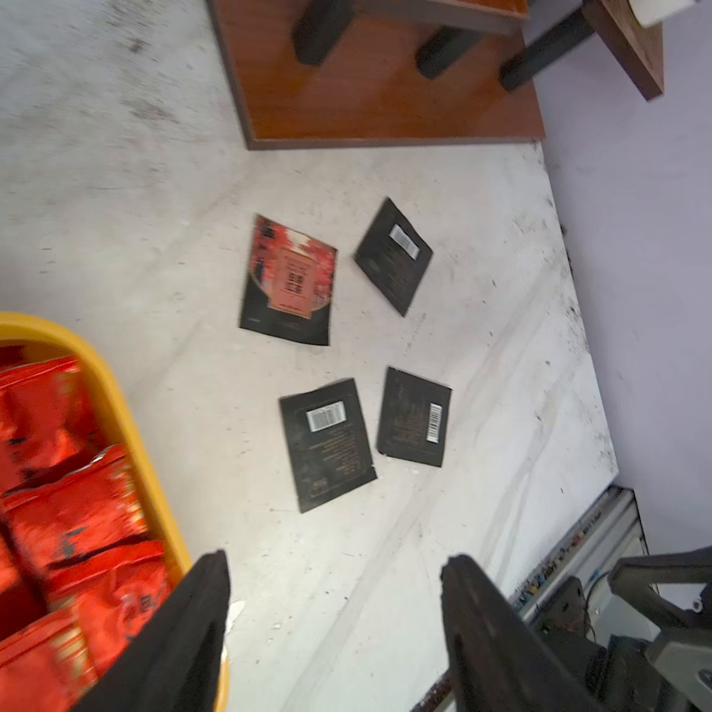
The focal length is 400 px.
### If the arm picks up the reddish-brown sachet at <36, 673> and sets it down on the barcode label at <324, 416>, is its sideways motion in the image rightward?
yes

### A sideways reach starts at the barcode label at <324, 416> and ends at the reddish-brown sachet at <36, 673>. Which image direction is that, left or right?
left

